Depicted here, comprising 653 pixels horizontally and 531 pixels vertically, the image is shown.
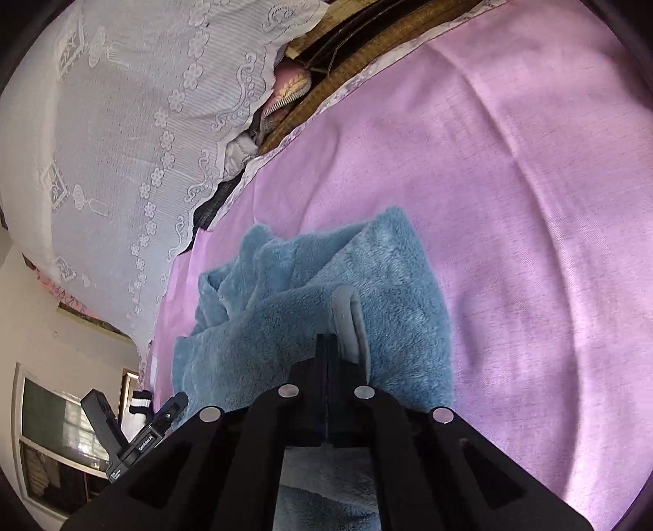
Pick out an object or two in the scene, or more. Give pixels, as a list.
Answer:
- framed window (53,440)
- pale wall (53,326)

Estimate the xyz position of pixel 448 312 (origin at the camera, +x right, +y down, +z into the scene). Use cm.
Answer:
(5.4, 1.5, 10.3)

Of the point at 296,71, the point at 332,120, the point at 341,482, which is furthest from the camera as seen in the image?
the point at 296,71

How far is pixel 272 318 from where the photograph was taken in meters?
0.150

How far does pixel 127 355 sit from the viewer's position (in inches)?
54.88

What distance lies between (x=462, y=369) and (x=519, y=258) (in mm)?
53

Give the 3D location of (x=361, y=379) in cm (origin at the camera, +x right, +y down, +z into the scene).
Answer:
(1.3, 4.0, 9.3)

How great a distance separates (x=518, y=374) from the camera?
2.76 inches

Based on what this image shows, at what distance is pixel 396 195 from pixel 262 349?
127 mm

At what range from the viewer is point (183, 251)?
611 mm

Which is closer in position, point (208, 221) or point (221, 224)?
point (221, 224)

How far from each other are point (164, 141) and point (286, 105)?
0.277 m

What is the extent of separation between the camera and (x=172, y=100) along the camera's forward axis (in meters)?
0.308

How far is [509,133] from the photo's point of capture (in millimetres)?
92

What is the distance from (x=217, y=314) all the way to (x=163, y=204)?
0.462m

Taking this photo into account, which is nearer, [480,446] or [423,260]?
[480,446]

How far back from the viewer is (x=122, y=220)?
1.745 ft

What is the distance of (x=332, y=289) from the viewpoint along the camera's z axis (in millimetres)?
125
